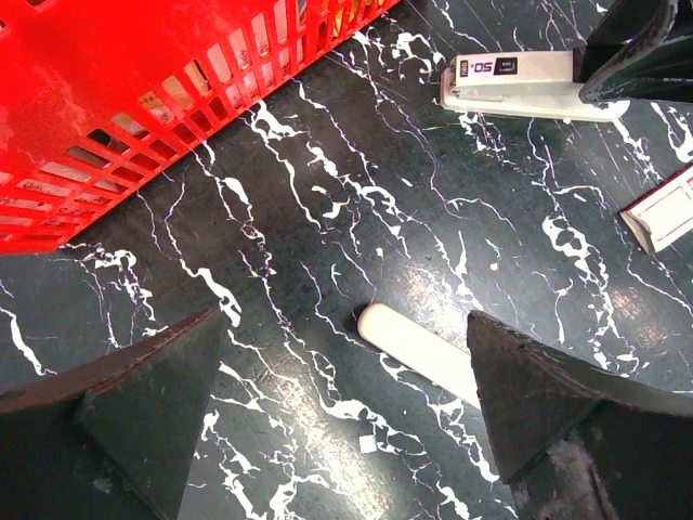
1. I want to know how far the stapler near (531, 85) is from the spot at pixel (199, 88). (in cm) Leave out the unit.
23.1
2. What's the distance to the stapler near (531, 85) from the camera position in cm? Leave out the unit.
30.6
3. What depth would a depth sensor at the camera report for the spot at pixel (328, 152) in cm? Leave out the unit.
33.5
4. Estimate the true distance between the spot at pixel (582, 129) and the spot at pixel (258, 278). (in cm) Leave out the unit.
28.8
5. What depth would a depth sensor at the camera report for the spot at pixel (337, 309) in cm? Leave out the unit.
32.5
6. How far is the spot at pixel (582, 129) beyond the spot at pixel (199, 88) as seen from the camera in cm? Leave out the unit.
8.9
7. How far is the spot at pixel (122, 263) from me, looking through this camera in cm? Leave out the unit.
32.2
